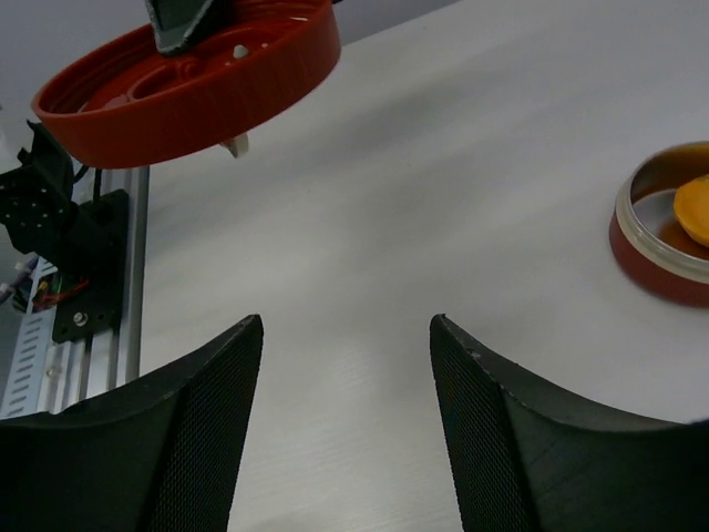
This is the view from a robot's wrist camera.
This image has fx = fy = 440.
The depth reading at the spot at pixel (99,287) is 17.6 in.
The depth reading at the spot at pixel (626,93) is 16.9 in.
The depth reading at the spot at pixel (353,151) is 19.0 in.
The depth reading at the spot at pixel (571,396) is 3.4 in.
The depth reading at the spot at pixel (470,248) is 14.7 in.
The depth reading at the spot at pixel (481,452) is 3.8 in.
